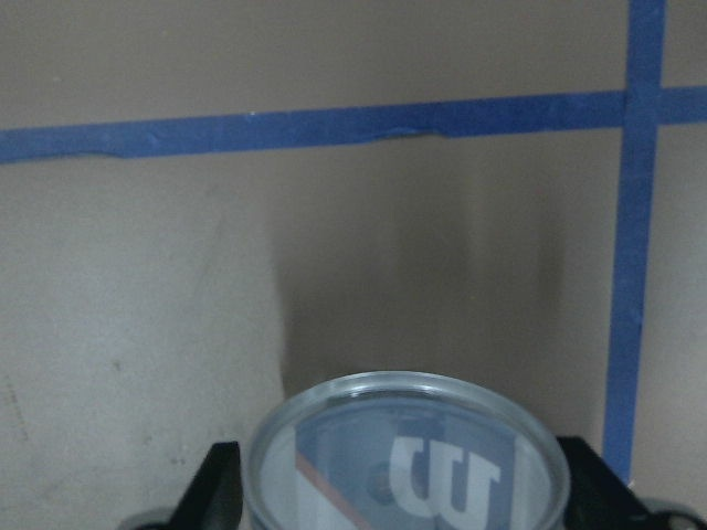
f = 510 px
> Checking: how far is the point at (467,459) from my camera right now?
6.1 inches
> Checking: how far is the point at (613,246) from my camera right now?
6.0 inches
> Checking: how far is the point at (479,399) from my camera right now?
6.3 inches
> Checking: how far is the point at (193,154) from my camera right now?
5.6 inches
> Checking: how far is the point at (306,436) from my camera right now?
6.2 inches
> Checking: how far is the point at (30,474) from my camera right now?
6.6 inches
